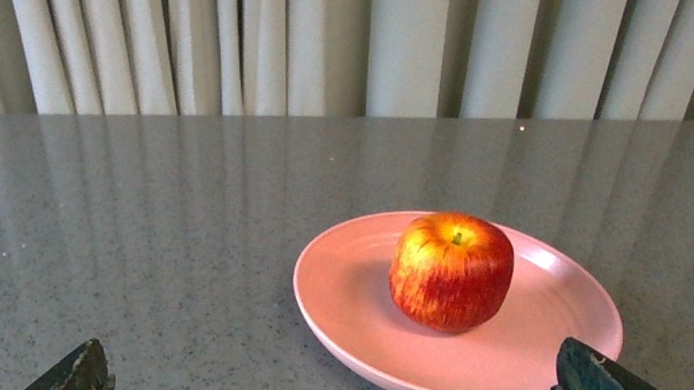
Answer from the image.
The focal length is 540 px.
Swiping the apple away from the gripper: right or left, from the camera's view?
right
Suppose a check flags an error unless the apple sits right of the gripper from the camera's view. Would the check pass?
yes
